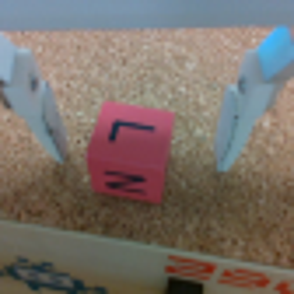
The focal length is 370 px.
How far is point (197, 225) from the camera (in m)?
0.181
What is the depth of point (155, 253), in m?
0.182
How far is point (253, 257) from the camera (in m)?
0.172
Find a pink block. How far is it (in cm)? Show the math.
Location: (131, 145)
Endpoints: (121, 193), (136, 106)
Span in the image = √((136 − 121)² + (193 − 106)²) = 88 px
Physical span ≈ 4.2 cm
Distance from the camera = focal length × physical span / span in the image = 370 × 4.2 / 88 = 17.7 cm
